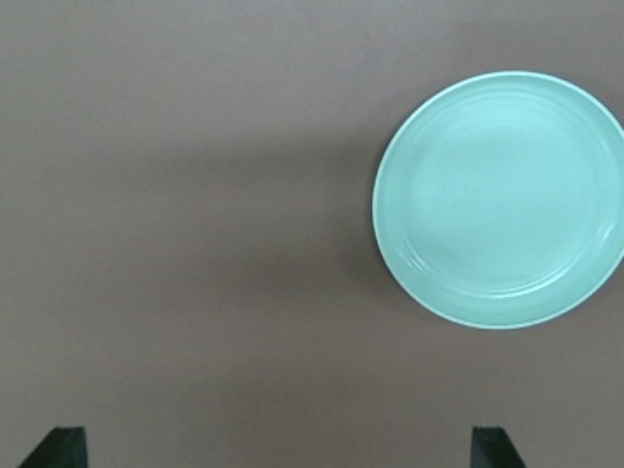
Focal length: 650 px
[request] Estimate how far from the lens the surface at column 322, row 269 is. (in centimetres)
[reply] 52.3 cm.
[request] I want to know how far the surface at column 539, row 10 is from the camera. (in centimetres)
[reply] Around 46.0 cm.
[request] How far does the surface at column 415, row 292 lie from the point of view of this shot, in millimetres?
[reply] I'd estimate 500 mm.
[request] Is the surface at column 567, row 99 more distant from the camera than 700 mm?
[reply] Nope
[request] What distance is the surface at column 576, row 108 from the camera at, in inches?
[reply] Maybe 18.2 in.
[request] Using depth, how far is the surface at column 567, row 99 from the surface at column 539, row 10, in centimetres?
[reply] Best guess: 6.8 cm.
